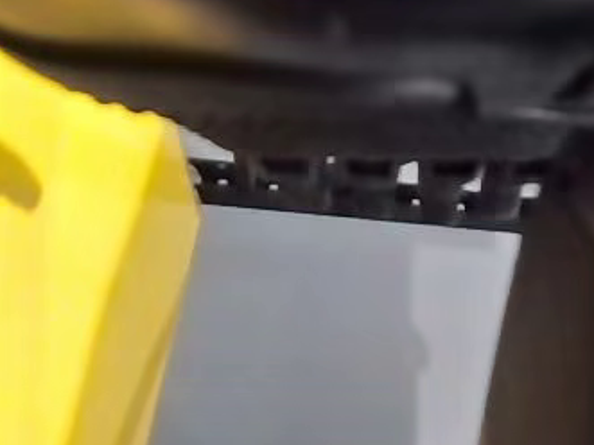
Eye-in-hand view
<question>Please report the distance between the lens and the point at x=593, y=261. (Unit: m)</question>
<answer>Approximately 0.049 m</answer>
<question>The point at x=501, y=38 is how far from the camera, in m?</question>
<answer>Approximately 0.047 m</answer>
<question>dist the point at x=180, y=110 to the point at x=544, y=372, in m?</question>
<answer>Approximately 0.052 m</answer>
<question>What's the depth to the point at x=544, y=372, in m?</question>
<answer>Approximately 0.056 m</answer>
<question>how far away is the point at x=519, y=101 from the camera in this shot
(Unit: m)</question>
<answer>Approximately 0.054 m</answer>
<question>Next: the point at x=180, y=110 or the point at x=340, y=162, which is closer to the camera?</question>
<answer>The point at x=180, y=110</answer>
